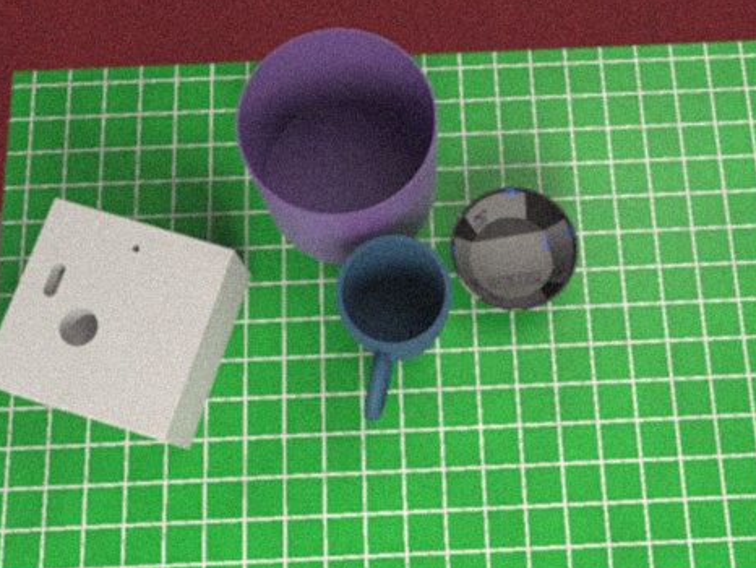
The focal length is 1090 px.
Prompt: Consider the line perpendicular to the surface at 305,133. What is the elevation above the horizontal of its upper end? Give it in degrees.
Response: 90

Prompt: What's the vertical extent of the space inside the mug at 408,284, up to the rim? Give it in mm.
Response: 77

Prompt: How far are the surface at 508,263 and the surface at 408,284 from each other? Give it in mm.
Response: 71

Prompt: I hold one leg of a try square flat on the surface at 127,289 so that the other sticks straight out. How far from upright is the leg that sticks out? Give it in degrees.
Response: 0

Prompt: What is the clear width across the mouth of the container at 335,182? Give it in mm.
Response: 120

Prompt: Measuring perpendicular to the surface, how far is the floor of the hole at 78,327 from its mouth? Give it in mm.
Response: 20

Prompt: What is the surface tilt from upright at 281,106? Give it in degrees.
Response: 0

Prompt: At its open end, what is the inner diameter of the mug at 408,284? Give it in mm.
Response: 64

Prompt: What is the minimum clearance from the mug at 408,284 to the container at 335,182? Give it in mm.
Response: 7

